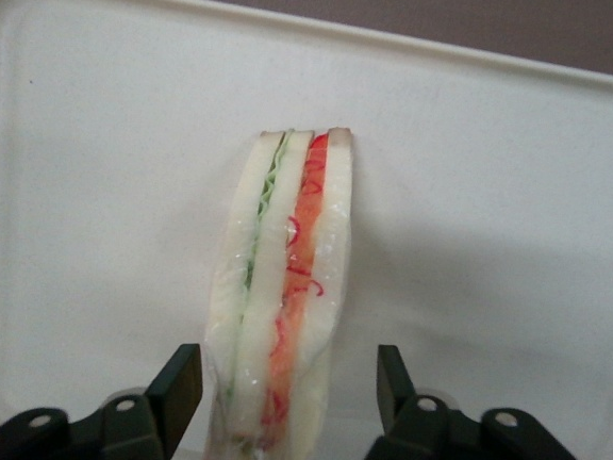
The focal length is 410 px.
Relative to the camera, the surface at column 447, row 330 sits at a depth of 0.22 meters.
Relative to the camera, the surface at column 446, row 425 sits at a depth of 0.10 meters.
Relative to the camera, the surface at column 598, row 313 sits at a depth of 0.21 meters.
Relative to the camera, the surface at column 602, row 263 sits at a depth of 0.21 meters.
